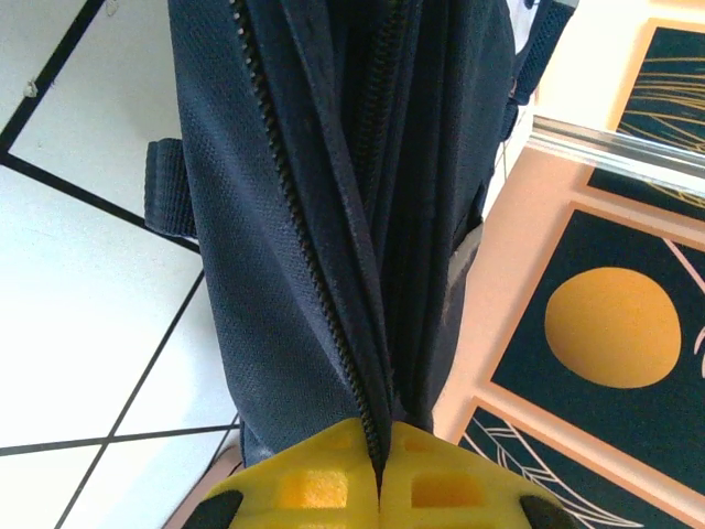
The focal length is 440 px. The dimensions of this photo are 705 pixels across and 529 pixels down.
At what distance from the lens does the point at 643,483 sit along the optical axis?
0.586m

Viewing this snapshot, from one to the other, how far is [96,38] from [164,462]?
0.748 ft

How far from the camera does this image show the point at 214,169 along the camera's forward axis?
9.8cm

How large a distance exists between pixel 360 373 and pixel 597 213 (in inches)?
28.54

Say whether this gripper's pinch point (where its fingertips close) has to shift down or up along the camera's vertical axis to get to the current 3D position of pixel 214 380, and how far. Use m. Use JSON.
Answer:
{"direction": "down", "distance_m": 0.035}

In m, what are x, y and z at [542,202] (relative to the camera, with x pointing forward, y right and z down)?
(0.709, 0.314, -0.106)

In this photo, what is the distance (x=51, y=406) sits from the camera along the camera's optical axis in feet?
0.574

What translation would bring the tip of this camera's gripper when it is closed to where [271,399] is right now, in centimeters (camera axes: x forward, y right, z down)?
(2.9, -2.4, 0.3)

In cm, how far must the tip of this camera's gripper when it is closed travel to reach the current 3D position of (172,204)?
8.2

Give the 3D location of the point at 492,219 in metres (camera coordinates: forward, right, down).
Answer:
(0.723, 0.237, -0.078)

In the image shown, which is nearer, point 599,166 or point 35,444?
point 35,444

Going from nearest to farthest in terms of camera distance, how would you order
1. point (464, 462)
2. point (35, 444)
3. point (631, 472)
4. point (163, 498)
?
point (464, 462)
point (35, 444)
point (163, 498)
point (631, 472)

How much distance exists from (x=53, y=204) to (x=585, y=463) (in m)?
0.703

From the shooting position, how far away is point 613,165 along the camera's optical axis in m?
0.680

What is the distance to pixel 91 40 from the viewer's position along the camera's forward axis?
0.428 feet

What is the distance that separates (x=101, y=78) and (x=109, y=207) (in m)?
0.045

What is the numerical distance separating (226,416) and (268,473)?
254mm

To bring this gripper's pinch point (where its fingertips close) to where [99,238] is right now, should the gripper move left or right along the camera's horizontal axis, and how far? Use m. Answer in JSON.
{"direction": "left", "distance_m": 0.095}

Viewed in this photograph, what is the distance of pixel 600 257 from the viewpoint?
66.7 cm

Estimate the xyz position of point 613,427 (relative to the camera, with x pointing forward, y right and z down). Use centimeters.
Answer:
(61.2, 37.3, 22.7)

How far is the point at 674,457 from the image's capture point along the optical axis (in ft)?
1.917

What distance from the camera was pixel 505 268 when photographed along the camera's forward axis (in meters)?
0.700

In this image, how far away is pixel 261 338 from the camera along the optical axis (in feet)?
0.379

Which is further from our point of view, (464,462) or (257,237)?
(257,237)

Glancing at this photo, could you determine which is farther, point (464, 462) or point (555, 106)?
point (555, 106)

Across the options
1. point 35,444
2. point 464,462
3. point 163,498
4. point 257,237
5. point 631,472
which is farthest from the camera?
point 631,472

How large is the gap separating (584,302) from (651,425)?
0.188 m
